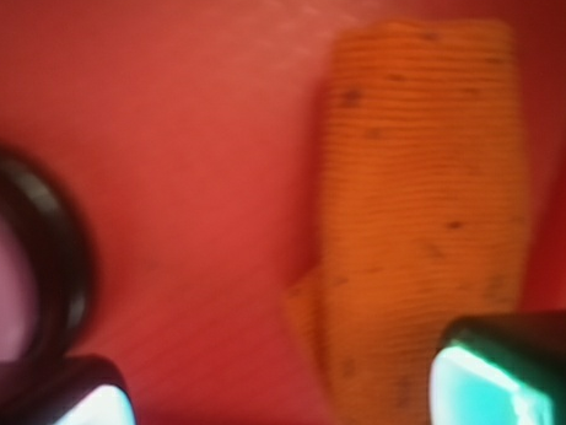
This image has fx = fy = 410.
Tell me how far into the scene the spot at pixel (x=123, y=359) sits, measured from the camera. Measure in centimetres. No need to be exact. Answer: I'd estimate 14 cm.
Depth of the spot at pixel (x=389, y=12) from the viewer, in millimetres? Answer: 120 mm or so.
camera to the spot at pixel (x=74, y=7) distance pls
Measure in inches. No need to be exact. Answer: I'd say 5 in.
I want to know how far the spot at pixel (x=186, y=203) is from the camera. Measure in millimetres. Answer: It's roughly 136 mm from the lens.
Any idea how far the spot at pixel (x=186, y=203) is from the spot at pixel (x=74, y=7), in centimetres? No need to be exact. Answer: I'd say 7 cm.
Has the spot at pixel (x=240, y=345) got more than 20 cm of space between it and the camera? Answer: no
